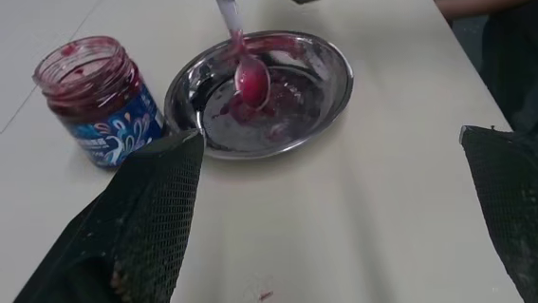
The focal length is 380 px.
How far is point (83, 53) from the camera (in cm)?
23.5
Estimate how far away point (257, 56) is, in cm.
32.3
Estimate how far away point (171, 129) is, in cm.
26.5
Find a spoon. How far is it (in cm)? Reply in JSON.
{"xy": [251, 77], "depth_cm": 28.2}
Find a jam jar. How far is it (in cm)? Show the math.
Position in the image: (89, 81)
Edges: (63, 124), (138, 72)
Span in the image = sqrt((138 - 63)^2 + (124 - 72)^2) = 91 px
Real span ≈ 5.5 cm
Depth = focal length * real span / span in the image = 380 * 5.5 / 91 = 23.0 cm
